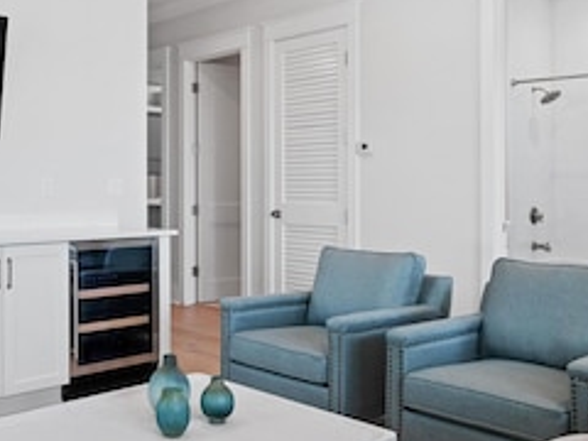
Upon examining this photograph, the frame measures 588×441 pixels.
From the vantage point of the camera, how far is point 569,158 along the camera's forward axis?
5.73 meters

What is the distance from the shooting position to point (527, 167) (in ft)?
19.2

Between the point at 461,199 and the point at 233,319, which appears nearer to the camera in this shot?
the point at 233,319

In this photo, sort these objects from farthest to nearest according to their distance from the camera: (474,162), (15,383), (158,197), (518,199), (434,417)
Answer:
1. (158,197)
2. (518,199)
3. (474,162)
4. (15,383)
5. (434,417)

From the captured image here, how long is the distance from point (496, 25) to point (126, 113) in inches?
88.1

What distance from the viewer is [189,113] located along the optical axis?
670 centimetres

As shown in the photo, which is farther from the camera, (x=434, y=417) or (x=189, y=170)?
(x=189, y=170)

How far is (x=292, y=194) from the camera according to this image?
5.80 meters

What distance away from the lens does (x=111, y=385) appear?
3.96 metres

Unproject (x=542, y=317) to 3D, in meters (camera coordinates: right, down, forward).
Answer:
(0.94, 0.37, 3.12)

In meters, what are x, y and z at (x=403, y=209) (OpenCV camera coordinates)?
(0.68, -0.08, 5.05)

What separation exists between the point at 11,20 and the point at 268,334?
2.13 meters

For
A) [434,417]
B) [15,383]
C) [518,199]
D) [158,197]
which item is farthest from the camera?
[158,197]

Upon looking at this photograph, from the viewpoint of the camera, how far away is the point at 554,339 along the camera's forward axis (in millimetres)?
3060

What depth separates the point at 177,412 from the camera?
2039mm

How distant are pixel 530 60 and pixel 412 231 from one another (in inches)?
77.2

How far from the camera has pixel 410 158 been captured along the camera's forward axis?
5.01 m

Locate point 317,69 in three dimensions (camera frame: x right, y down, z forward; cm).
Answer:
(15, -111, 558)

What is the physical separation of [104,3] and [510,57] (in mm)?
3104

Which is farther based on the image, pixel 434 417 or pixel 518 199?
pixel 518 199

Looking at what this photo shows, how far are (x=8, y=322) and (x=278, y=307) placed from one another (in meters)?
1.28

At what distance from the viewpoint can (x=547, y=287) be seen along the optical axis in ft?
10.4

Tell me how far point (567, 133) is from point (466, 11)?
5.04 feet
